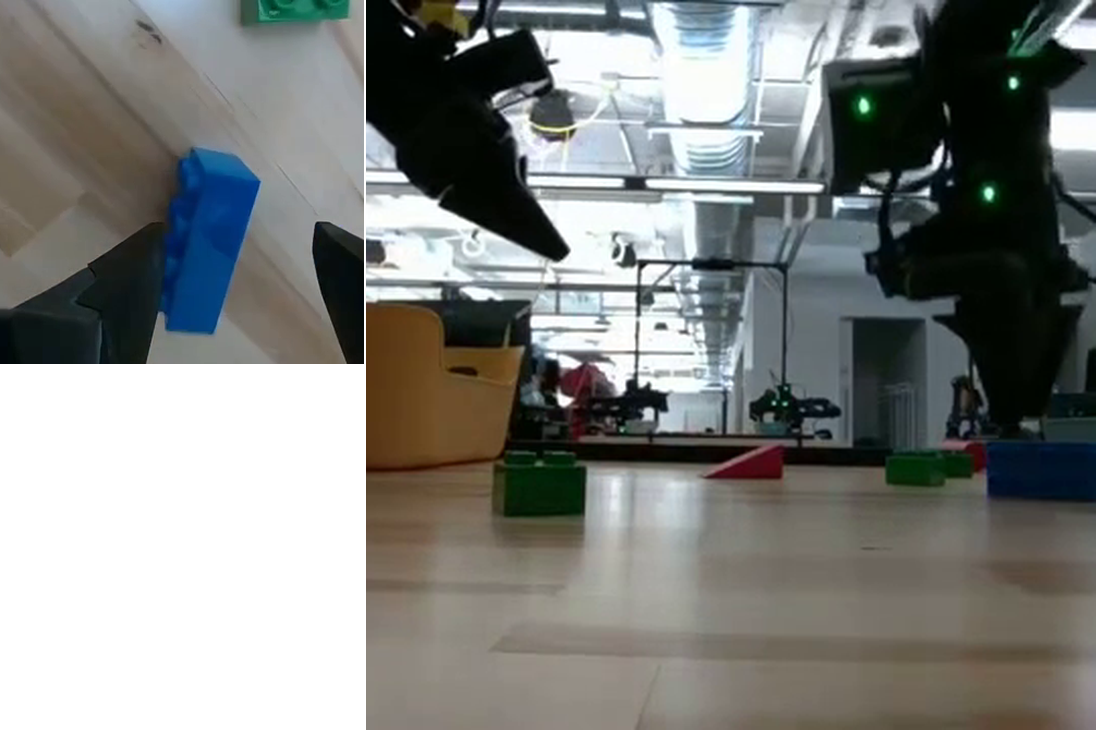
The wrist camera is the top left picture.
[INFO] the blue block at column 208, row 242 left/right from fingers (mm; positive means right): -9
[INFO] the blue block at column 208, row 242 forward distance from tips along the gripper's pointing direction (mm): 11
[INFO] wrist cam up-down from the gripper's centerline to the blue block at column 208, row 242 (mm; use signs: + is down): 8
